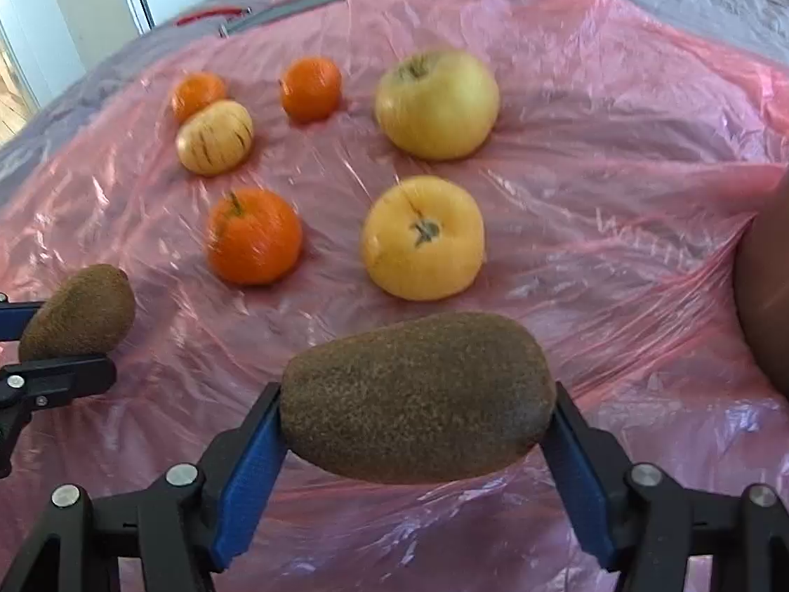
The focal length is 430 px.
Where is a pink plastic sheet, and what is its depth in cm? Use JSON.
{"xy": [619, 178], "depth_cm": 20.2}
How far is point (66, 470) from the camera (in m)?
0.133
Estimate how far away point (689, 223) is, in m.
0.189
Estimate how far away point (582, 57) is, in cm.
26.7
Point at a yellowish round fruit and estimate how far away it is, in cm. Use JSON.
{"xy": [424, 232], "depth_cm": 16.7}
